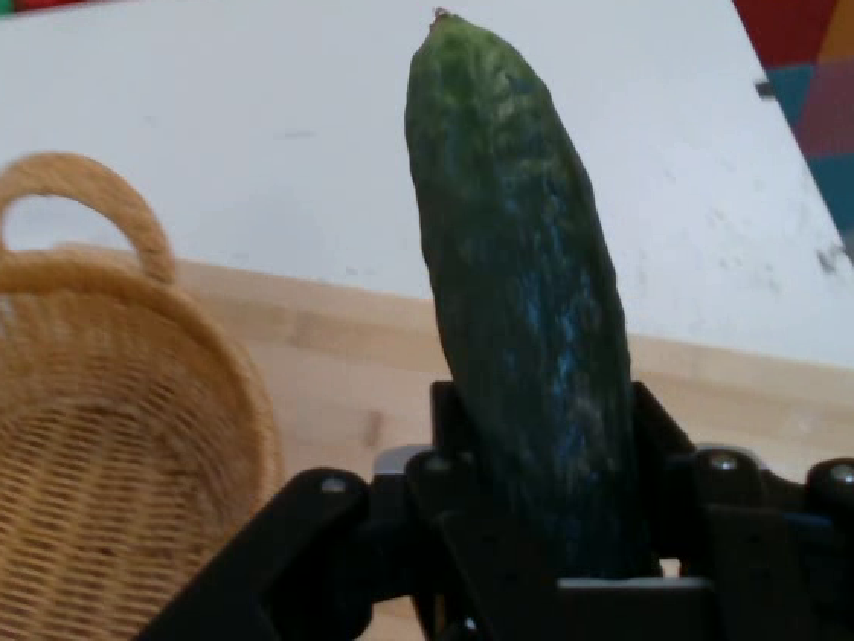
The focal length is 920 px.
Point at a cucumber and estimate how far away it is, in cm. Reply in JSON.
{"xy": [520, 270], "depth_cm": 15.2}
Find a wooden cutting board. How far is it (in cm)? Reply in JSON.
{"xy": [348, 359], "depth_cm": 48.7}
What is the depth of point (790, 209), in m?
0.519
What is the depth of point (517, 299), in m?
0.152
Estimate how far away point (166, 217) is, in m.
0.579
